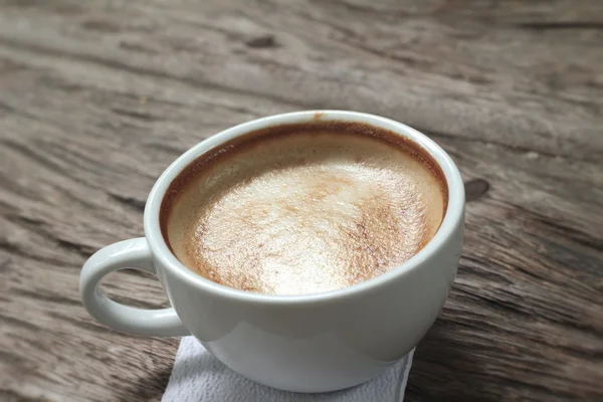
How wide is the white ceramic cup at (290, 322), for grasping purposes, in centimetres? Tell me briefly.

My estimate is 10.7 cm.

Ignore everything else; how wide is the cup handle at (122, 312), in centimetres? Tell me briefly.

Roughly 2.5 cm.

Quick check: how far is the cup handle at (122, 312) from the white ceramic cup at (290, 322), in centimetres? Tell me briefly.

approx 7.5 cm

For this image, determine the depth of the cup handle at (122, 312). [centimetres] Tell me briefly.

31.8 cm, roughly.

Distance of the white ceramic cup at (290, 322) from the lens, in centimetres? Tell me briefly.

Roughly 26.9 cm.

